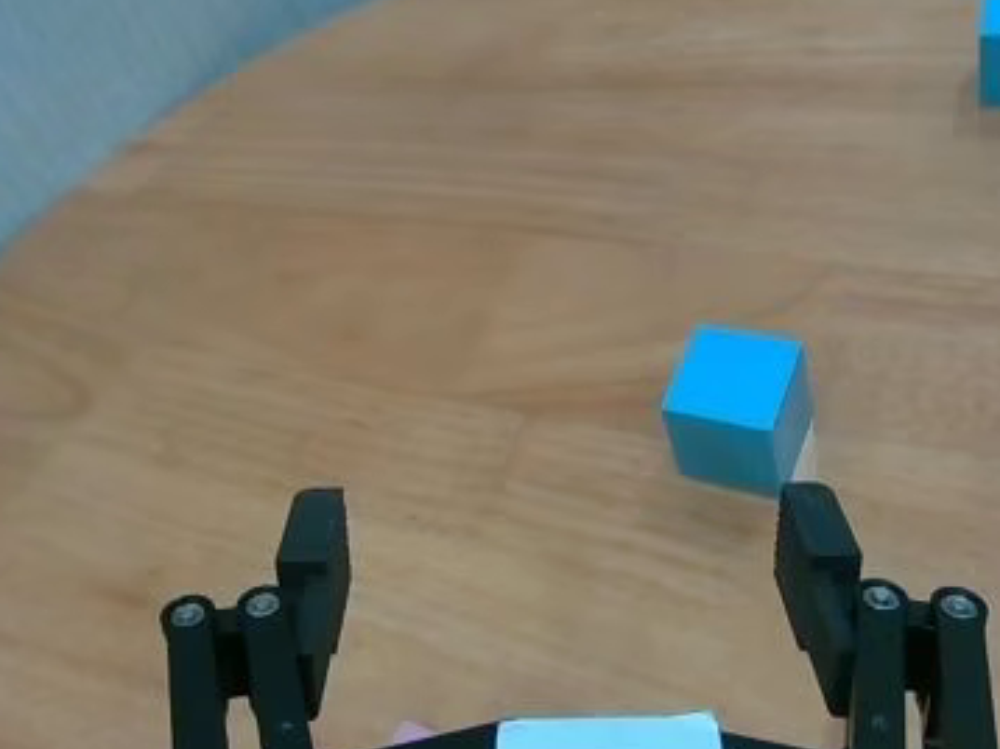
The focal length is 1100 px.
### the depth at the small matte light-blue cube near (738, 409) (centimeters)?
About 27.9 centimeters from the camera.

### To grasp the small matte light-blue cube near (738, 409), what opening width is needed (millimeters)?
39 millimeters wide.

